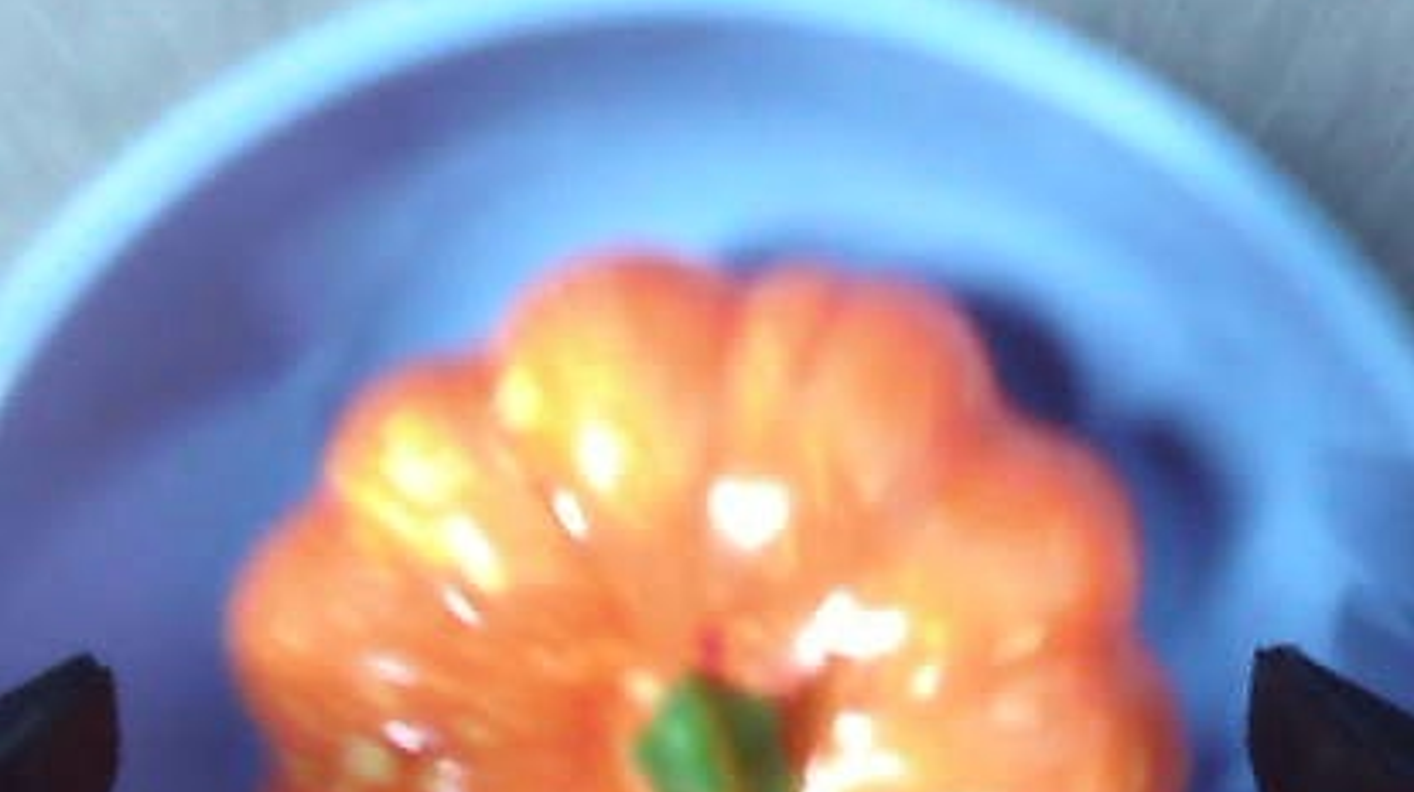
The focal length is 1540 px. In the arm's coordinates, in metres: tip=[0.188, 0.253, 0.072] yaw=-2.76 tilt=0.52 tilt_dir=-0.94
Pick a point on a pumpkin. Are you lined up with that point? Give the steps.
Pumpkin: pixel (718, 698)
Going straight down, the gripper lands at: (692, 702)
Error right in the image ~ 0.003 m
Error up in the image ~ 0.001 m
Image right, in the arm's axes = (cos(yaw), sin(yaw)) = (cos(-2.76), sin(-2.76)) = (-0.928, -0.372)
Image up, in the arm's axes = (-sin(yaw), cos(yaw)) = (0.372, -0.928)
Move = error right * image right + error up * image up = 0.003 * (-0.928, -0.372) + 0.001 * (0.372, -0.928) = (-0.002, -0.002) m
Target = tip + move = (0.188, 0.253) + (-0.002, -0.002) = (0.186, 0.251) m
Length of the move = sqrt((-0.002)**2 + (-0.002)**2) = 0.003 m
Lined up (within 0.02 m)? 0.003 < 0.02, so yes
